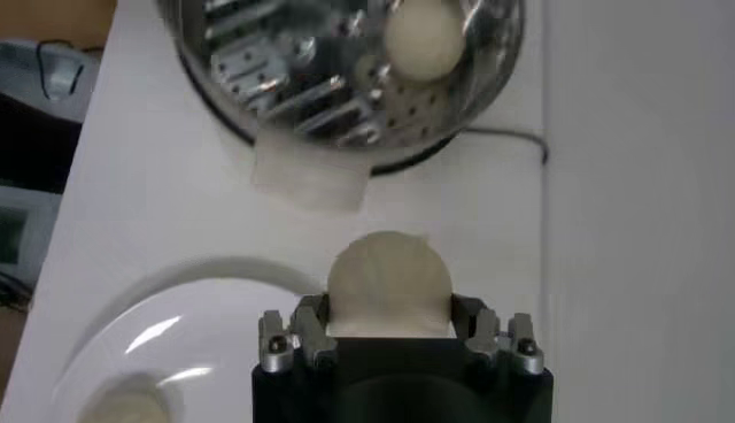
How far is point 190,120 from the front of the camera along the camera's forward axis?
452 mm

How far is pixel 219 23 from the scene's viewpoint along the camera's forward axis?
1.072 feet

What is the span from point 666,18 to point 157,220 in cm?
88.2

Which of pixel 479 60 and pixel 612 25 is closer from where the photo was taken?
pixel 479 60

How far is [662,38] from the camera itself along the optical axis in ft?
2.15

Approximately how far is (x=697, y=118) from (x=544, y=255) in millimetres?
399

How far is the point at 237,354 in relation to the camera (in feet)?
1.36

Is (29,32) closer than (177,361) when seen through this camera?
No

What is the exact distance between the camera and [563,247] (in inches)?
20.88

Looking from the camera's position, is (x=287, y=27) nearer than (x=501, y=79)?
No

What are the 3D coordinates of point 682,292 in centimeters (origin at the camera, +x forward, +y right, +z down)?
(56.7, 47.3, 12.1)

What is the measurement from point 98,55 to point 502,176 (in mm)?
1262

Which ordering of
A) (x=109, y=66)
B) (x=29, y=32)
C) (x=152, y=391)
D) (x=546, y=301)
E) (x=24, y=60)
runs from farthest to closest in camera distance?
1. (x=29, y=32)
2. (x=24, y=60)
3. (x=546, y=301)
4. (x=109, y=66)
5. (x=152, y=391)

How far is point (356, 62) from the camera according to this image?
351 millimetres

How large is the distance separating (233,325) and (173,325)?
6.0 cm

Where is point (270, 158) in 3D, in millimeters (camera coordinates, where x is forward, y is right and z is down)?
(264, -71, -39)

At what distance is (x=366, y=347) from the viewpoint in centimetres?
15.8

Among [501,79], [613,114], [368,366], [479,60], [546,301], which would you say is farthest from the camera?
[613,114]

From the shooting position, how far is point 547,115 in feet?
1.86

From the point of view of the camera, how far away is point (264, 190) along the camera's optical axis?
0.27 meters

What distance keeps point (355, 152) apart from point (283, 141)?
0.169 feet

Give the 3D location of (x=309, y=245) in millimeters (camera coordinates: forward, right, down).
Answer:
(460, -76, 39)

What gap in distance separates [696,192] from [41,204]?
127.7 centimetres
